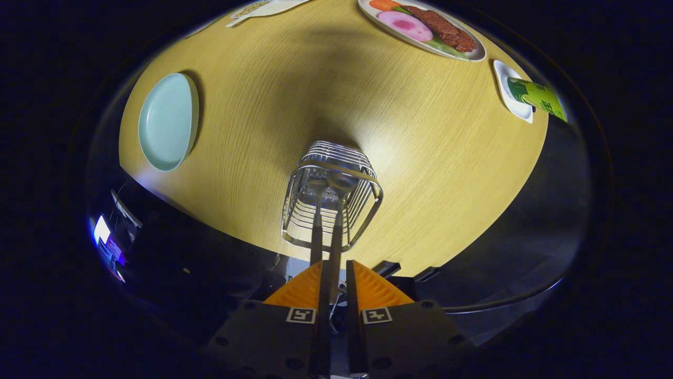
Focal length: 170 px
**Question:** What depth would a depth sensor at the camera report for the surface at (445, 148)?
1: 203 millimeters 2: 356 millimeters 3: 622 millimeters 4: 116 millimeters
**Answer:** 1

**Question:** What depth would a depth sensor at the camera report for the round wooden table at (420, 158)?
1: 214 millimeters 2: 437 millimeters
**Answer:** 1

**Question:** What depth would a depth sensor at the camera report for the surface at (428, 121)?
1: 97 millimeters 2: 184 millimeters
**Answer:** 2

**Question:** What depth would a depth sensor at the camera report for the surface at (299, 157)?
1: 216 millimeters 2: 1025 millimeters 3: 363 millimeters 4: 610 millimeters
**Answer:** 1

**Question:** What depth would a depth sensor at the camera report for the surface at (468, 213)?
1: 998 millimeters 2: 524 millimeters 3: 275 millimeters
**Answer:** 3

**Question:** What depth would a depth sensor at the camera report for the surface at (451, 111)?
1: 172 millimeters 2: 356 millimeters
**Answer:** 1

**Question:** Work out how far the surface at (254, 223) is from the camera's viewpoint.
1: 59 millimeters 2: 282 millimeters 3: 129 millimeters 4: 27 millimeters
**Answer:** 2

